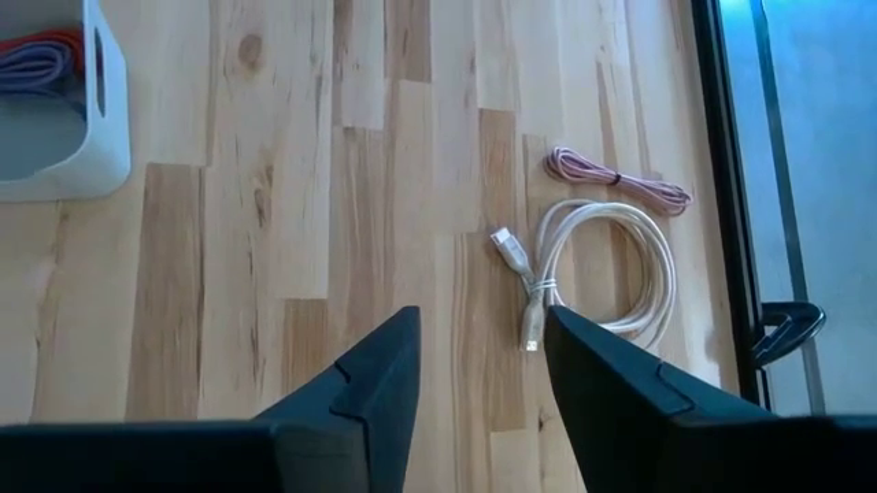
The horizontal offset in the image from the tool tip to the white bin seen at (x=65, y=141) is 28 cm left.
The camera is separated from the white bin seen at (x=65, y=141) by 31 cm.
